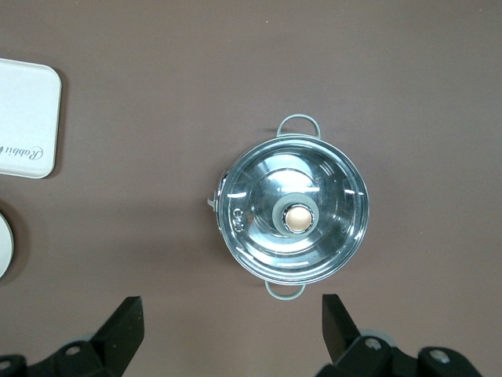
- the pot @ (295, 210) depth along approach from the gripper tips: 12.2 inches
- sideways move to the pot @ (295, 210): Right by 3.1 inches
